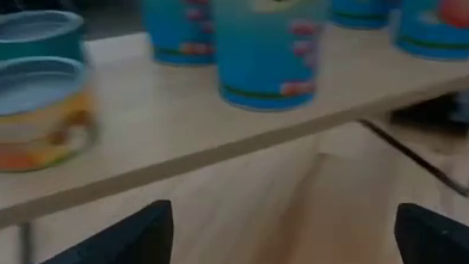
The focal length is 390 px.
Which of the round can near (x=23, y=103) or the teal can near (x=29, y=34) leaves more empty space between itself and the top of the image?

the round can

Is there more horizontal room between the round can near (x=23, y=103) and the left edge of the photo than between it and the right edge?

no

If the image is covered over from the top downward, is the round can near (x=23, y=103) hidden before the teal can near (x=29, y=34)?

no

